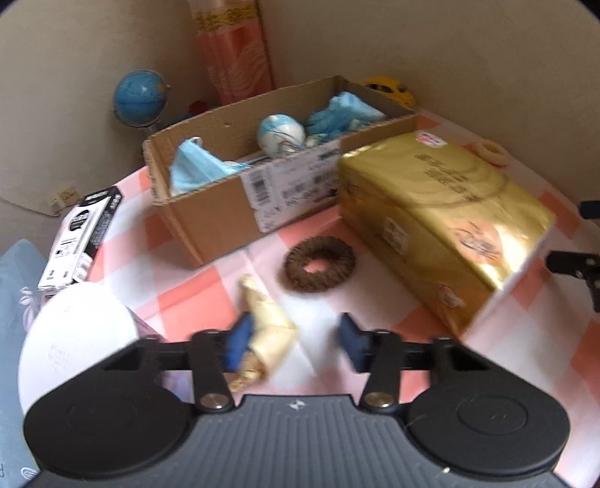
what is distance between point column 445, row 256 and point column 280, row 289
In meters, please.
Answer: 0.109 meters
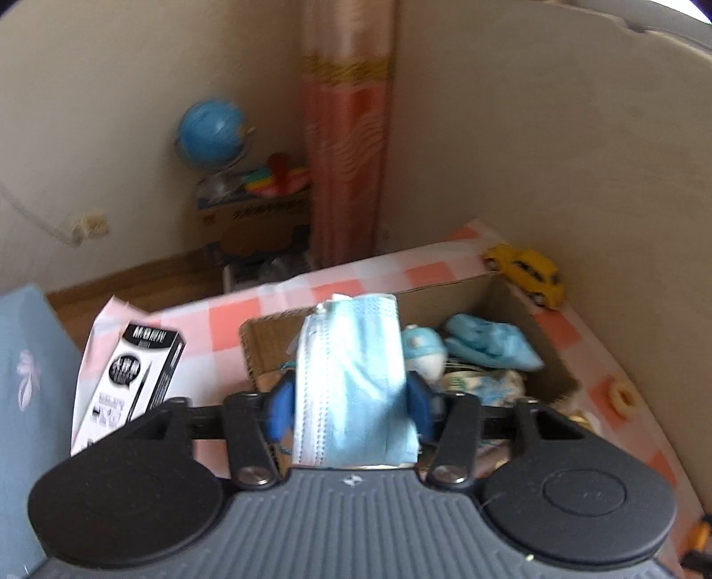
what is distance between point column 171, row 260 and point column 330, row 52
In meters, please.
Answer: 0.908 meters
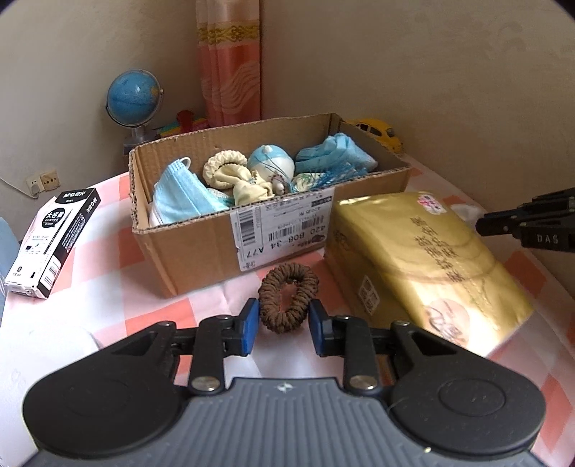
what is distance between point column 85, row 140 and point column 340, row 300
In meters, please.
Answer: 1.159 meters
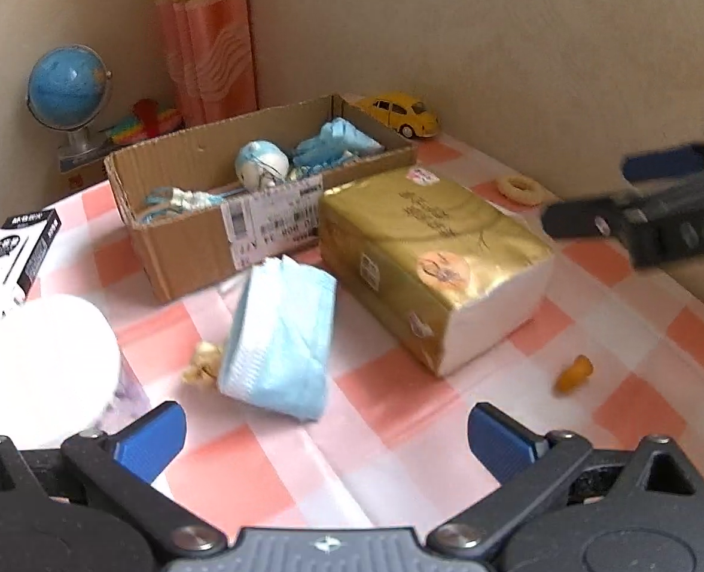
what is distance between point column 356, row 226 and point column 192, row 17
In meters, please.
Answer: 0.710 meters
